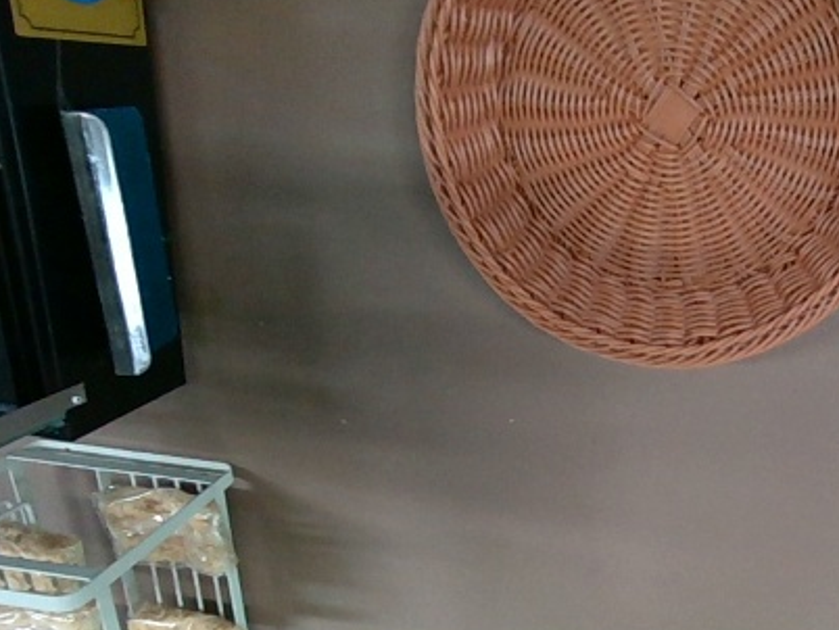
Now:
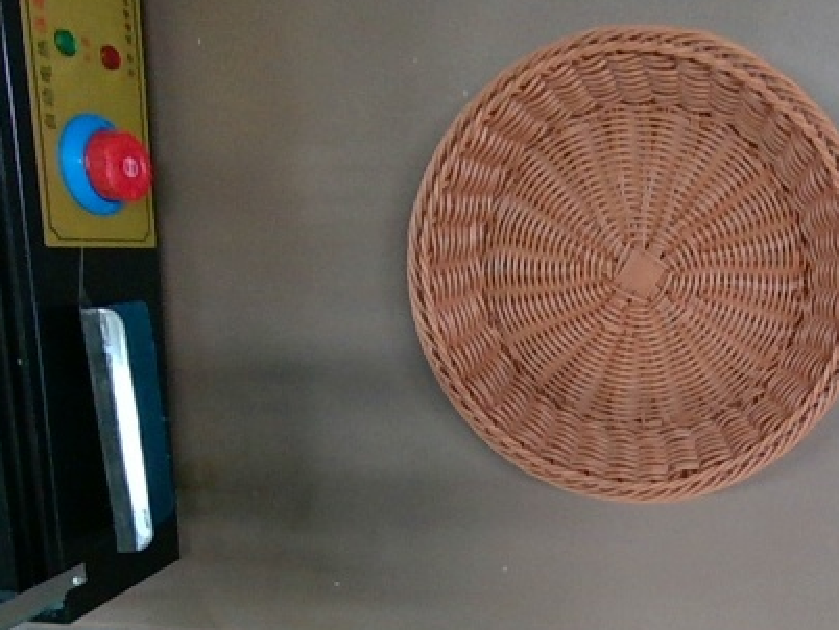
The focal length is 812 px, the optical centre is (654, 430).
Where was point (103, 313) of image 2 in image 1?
[85, 119]
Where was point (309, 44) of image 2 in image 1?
out of view
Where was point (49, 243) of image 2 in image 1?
[20, 32]
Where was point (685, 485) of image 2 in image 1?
[700, 352]
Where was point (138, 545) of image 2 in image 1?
[136, 369]
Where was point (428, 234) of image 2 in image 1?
[439, 52]
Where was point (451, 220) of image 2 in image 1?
[466, 37]
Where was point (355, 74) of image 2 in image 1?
out of view
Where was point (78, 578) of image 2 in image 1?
[77, 398]
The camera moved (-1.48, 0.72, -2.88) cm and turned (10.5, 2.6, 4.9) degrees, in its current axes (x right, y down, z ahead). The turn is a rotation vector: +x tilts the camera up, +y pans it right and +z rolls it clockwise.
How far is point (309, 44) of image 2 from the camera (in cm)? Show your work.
Match in image 1: out of view, so can't triangulate
Depth by eye ≈ 53.2 cm
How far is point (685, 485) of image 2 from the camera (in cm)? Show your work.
Match in image 1: (700, 352)
Lens distortion: small
With the camera's turn undone = (700, 352) rotated by (-10.5, -2.6, -4.9) degrees = (663, 499)
Disparity in x = 663 - 685 = -22 px
Pixels from centre = 663 - 654 = 9 px
Depth = (focal length · move right - pixels from centre · move ahead) / disparity = (812 · (-1.48) - 9 · (-2.88)) / (-22) = (-1201.76 - (-25.92)) / (-22) = -1175.84 / (-22) = 53.4 cm
